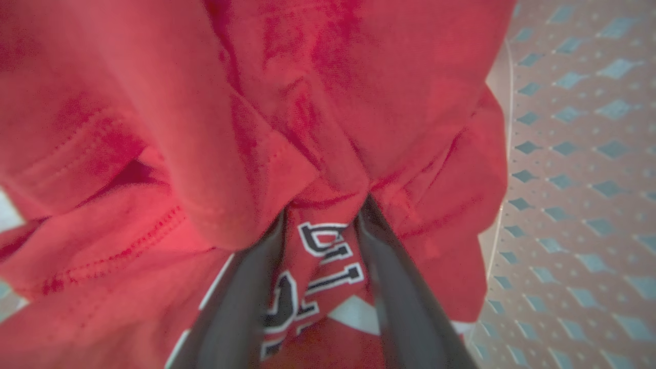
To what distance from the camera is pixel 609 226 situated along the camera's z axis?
0.12 meters

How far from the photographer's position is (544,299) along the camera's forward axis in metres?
0.14

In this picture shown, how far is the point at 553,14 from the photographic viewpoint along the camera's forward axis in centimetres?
13.2

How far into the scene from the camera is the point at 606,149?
0.12 m

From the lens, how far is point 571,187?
126mm

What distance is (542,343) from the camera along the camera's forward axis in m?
0.14

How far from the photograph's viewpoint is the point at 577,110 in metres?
0.13

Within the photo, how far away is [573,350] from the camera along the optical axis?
0.14 meters

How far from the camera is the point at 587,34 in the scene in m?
0.13
